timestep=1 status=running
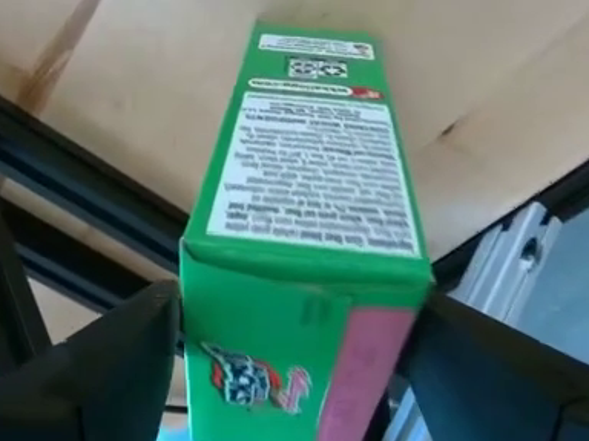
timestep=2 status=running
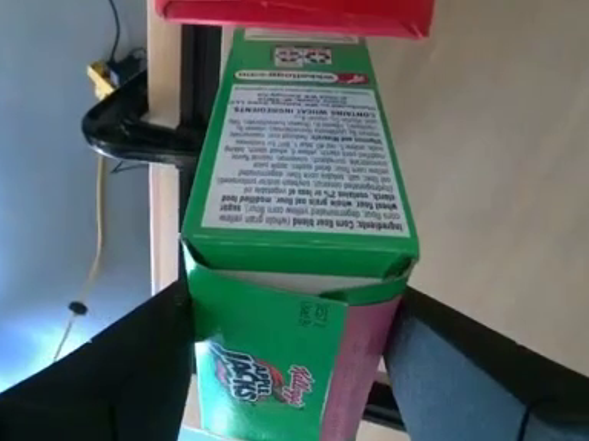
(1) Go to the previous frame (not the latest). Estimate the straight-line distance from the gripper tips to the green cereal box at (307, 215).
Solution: 1.1 inches.
